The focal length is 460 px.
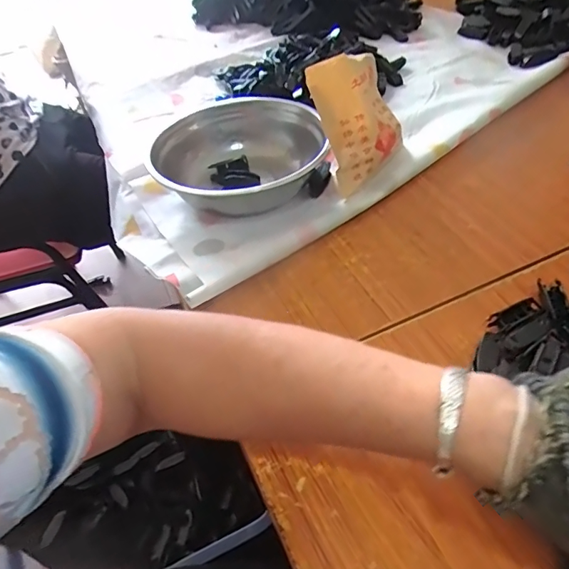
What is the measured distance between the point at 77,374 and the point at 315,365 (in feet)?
0.410

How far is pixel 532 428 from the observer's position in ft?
0.700

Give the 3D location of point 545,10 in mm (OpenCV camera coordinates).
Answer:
(423, -445, 747)

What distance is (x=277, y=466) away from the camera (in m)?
0.332

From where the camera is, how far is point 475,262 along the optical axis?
1.460 ft

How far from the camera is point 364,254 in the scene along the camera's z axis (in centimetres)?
46.8

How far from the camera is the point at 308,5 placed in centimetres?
83.3

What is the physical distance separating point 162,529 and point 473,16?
0.989 meters

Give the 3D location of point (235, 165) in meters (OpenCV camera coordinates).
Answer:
(-0.059, -0.145, 0.560)

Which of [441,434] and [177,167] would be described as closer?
[441,434]

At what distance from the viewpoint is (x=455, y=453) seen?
222mm

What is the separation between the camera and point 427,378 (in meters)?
0.245

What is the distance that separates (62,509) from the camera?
68.6 cm

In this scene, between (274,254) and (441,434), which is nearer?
(441,434)

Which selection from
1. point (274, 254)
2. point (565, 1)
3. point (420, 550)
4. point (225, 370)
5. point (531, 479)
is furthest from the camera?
point (565, 1)

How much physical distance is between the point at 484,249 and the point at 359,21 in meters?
0.571

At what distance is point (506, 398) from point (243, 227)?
0.322 meters

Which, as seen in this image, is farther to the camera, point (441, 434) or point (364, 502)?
point (364, 502)

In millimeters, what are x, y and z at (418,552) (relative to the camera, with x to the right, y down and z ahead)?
(85, 171, 293)

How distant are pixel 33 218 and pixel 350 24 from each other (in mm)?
649

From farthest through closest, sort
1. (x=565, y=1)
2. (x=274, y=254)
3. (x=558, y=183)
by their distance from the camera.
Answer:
1. (x=565, y=1)
2. (x=558, y=183)
3. (x=274, y=254)

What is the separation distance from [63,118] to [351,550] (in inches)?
35.63

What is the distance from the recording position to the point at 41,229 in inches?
31.58
